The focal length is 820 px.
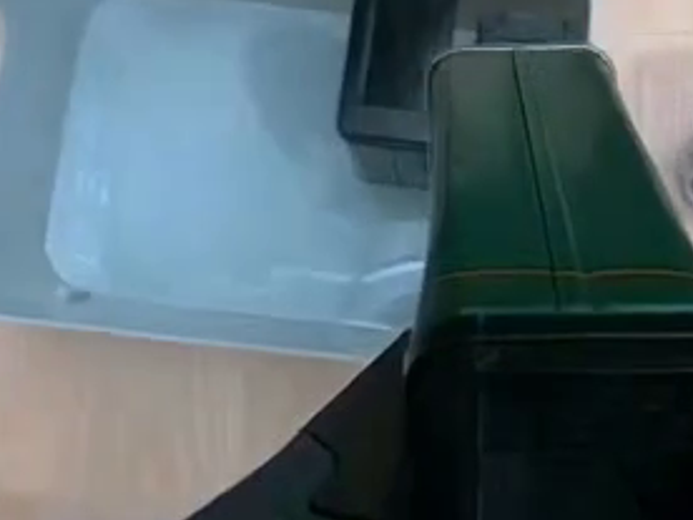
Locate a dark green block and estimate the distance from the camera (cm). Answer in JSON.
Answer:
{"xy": [548, 247], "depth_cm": 8.0}

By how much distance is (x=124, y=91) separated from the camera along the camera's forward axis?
0.33m

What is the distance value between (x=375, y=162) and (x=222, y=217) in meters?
0.08

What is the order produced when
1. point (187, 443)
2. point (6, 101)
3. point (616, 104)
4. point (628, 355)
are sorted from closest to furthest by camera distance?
point (628, 355)
point (616, 104)
point (6, 101)
point (187, 443)

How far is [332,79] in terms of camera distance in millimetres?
326

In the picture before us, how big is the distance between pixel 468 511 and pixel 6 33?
10.72 inches

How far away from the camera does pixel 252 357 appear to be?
12.69 inches

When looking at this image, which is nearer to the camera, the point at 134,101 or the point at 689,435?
the point at 689,435

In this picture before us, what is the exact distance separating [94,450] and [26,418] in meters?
0.03

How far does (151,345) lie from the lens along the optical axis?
1.069 ft

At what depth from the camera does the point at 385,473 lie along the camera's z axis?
6.8 centimetres

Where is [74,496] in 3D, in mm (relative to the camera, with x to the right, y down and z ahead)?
(-99, 87, 324)

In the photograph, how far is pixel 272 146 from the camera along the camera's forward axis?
327 millimetres

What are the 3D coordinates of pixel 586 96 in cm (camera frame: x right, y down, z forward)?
(3.4, -2.3, 11.0)

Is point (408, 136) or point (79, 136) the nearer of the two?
point (408, 136)

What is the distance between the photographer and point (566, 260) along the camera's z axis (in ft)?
0.26

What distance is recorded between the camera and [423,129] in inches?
9.34

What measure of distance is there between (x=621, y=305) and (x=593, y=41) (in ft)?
0.90
